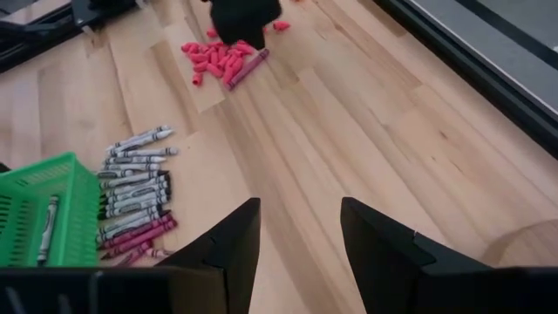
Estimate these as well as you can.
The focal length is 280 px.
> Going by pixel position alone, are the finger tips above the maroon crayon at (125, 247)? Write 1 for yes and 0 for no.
1.
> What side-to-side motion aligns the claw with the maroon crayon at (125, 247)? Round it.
Lining my fingers up with the maroon crayon at (125, 247) takes a sideways move of 18cm to the left.
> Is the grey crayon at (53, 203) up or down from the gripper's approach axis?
In the end effector's frame, the vertical direction toward the grey crayon at (53, 203) is down.
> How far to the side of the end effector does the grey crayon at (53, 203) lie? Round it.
The left/right gap between the gripper fingers and the grey crayon at (53, 203) measures 29cm to the left.
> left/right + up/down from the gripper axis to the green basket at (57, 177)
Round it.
In the tool frame, pointing the fingers straight at the green basket at (57, 177) calls for a shift of 28cm to the left and 8cm down.
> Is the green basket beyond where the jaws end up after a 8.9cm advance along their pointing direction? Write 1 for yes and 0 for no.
1
